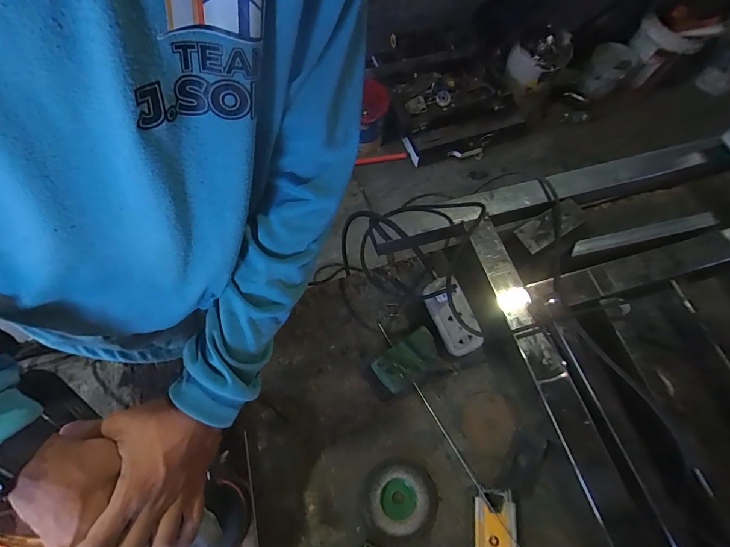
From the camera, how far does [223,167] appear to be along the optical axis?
0.760 ft

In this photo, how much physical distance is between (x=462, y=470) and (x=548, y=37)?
2.012 m

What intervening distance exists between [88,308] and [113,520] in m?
0.175

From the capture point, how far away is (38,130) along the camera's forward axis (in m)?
0.170

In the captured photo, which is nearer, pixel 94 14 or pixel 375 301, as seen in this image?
pixel 94 14

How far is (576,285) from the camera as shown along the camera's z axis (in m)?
0.549

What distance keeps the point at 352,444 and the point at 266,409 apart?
13.7 cm

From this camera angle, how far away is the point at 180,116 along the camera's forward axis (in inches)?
7.73

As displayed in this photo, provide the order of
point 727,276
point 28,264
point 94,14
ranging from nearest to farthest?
point 94,14 → point 28,264 → point 727,276

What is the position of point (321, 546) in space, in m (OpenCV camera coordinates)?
(-0.056, 0.355, 0.466)

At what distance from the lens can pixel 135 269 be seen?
0.275 m

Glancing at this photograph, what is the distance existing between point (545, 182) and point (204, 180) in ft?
1.939

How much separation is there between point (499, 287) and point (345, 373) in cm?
27.4

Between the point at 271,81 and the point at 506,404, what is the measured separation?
0.517m

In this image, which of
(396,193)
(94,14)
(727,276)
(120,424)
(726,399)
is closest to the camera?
(94,14)

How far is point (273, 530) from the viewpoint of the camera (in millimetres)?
475

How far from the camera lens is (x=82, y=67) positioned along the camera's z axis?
15.5 cm

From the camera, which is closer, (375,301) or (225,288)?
(225,288)

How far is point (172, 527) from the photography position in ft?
1.040

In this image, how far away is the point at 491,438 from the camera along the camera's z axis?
51.8 centimetres

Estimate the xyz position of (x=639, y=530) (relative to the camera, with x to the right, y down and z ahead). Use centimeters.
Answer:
(32.5, 30.4, 42.4)

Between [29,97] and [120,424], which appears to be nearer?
[29,97]

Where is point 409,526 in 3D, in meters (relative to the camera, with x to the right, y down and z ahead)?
(0.058, 0.327, 0.462)
